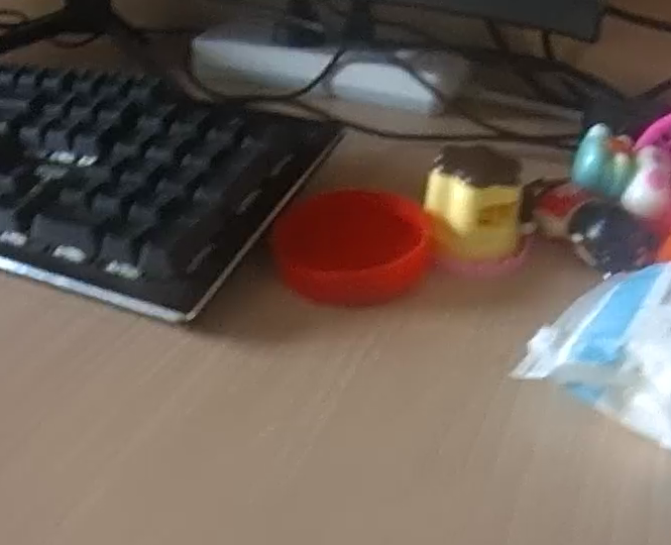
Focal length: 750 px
far object the surface at <77, 469> vs the surface at <173, 359>	surface at <173, 359>
the surface at <77, 469> to the surface at <496, 513> straight line (cm)	13.0
the surface at <110, 488> distance from viewpoint (cm)	21.5
how much farther the surface at <315, 393> is than the surface at <498, 524> (cm)	4.5
measured depth of the surface at <500, 42> (cm)	49.0
depth to the surface at <496, 513> (cm)	21.3
